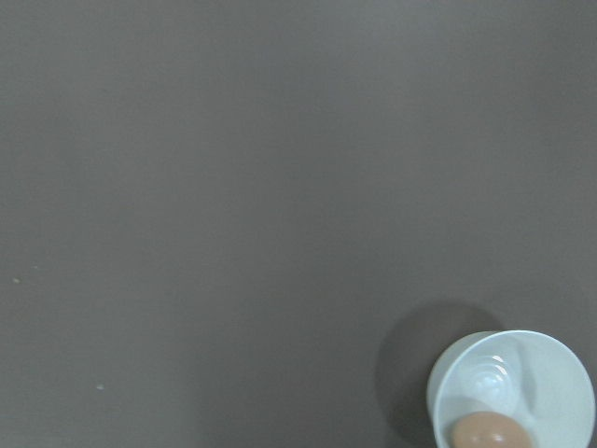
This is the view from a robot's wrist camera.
The point at (78, 182) has a depth from the camera of 12.7 inches.
The point at (84, 131) appears at a camera distance of 12.8 inches.
The point at (104, 172) lies at roughly 12.8 inches from the camera.
The camera sees the point at (354, 61) at a depth of 13.6 inches.
The camera's distance to the point at (171, 383) comes out to 12.8 inches.
In this image, the depth of the point at (118, 121) is roughly 12.8 inches.
